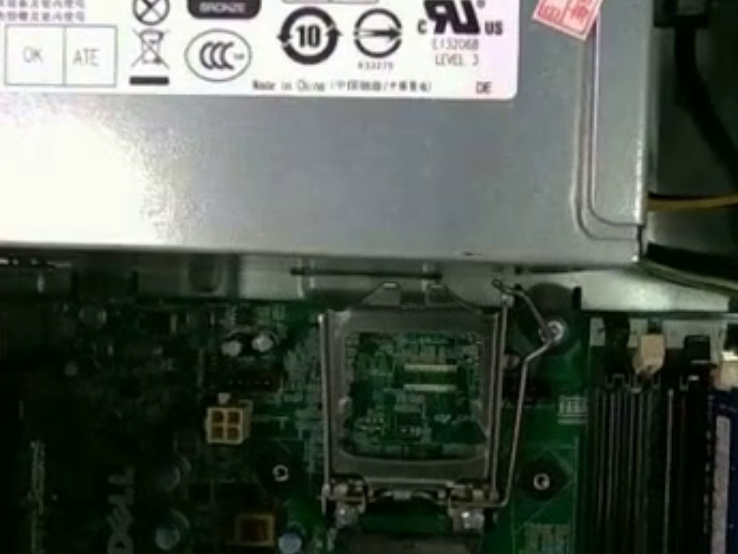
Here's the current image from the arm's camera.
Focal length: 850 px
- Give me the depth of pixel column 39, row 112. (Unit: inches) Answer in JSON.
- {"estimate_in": 4.1}
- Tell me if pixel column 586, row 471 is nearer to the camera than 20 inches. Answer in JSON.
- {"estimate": true}
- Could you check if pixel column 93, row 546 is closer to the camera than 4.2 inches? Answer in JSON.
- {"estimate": false}
